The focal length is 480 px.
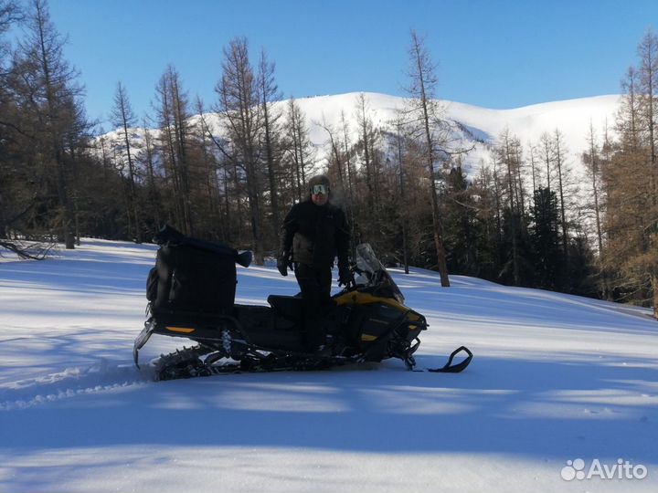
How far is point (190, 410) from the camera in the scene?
310 centimetres

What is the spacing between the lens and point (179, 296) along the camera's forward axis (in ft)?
12.2

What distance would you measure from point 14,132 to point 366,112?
32754 millimetres

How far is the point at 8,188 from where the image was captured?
10625 mm

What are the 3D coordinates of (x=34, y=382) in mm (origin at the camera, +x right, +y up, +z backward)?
(-2184, -1012, -3543)

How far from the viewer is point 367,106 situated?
1624 inches

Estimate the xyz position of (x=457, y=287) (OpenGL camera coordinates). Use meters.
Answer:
(5.82, -1.84, -21.69)

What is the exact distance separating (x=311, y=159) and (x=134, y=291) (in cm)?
2785

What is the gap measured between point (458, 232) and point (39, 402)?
43.6 metres

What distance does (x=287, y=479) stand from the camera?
87.2 inches

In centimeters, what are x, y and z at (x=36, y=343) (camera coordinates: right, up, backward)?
(-304, -101, -496)

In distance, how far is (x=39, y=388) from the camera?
11.3ft

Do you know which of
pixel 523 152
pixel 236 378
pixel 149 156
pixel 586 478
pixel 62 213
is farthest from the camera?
pixel 523 152

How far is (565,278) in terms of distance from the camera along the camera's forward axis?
45.8 metres

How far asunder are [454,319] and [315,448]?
7495 mm

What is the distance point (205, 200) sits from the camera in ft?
131

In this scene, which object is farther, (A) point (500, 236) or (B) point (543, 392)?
(A) point (500, 236)

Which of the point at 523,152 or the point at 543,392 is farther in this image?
the point at 523,152

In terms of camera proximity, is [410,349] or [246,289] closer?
[410,349]

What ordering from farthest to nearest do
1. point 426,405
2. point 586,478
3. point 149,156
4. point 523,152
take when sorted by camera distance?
point 523,152
point 149,156
point 426,405
point 586,478

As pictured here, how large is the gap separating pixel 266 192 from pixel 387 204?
1397 centimetres

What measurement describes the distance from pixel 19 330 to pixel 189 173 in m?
27.0

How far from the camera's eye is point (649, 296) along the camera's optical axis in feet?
102
